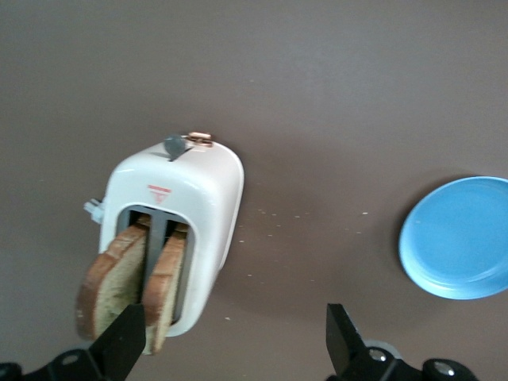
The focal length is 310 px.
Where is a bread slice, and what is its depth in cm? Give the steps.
Position in the image: (159, 294)
Opposite edges: (149, 353), (169, 237)
Size in the image = sqrt((169 - 149)^2 + (353 - 237)^2) = 118 px
Physical size ≈ 11.3 cm
Depth = focal length * physical size / size in the image = 310 * 11.3 / 118 = 29.7 cm
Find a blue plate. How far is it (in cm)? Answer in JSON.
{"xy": [454, 234], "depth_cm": 46.3}
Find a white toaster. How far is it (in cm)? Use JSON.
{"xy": [186, 178], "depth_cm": 30.9}
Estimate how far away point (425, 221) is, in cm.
46.0
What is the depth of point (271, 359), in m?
0.576
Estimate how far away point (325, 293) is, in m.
0.522
